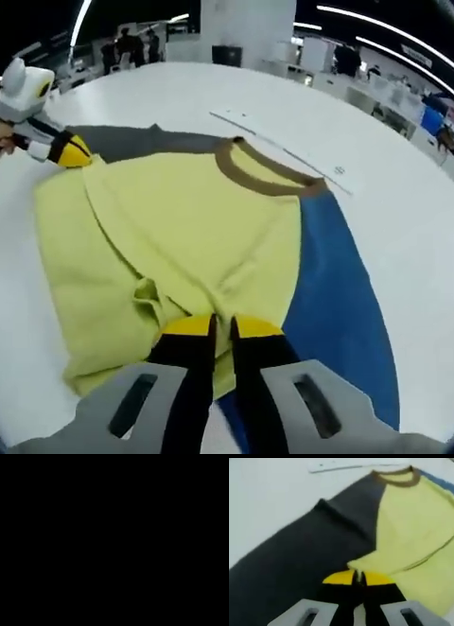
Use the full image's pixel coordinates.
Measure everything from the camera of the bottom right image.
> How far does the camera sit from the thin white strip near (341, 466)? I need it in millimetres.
Roughly 254 mm from the viewpoint.
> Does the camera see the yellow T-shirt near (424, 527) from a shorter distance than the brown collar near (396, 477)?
Yes.
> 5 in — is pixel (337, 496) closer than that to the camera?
No.
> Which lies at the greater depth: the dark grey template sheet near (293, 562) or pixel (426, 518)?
Pixel (426, 518), by depth.
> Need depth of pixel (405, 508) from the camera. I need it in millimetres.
Looks like 178 mm.
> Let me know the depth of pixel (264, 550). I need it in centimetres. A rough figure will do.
Roughly 15 cm.
